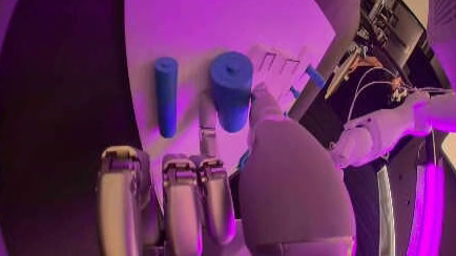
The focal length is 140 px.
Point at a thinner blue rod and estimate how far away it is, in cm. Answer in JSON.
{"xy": [166, 94], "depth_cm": 7.6}
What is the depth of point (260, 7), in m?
0.095
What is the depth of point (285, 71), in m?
0.160
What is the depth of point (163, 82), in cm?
7.1
